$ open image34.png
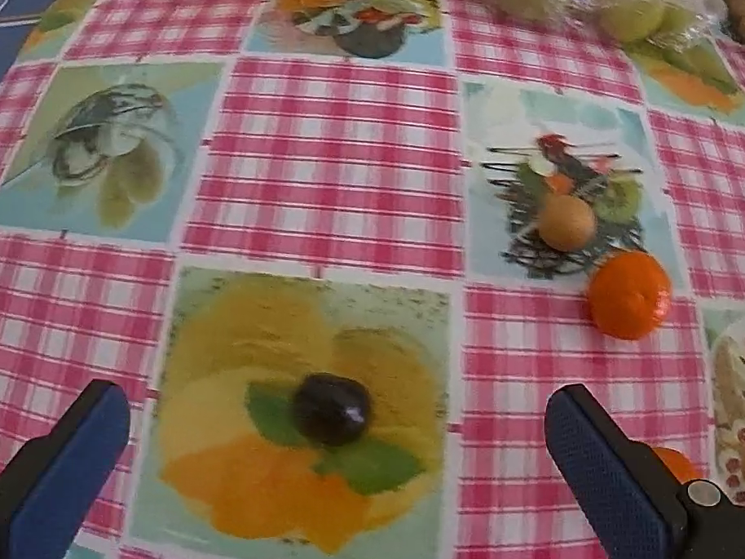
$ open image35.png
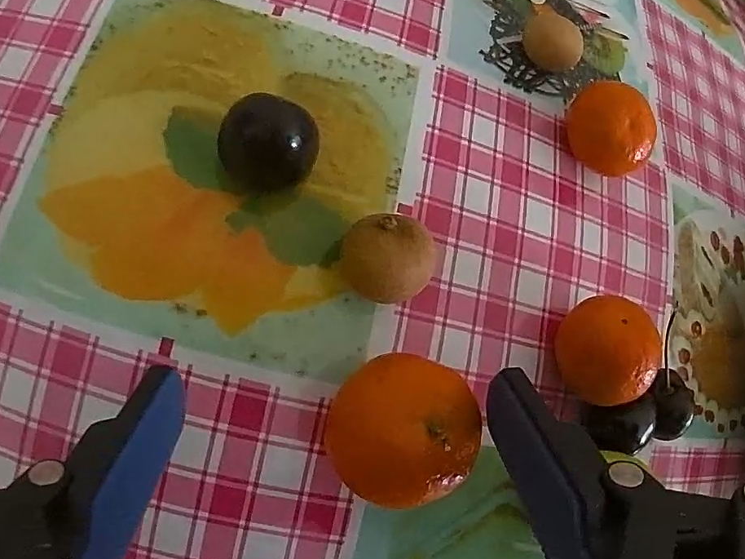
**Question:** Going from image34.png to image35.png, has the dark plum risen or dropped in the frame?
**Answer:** risen

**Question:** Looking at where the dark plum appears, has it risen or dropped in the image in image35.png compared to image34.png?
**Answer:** risen

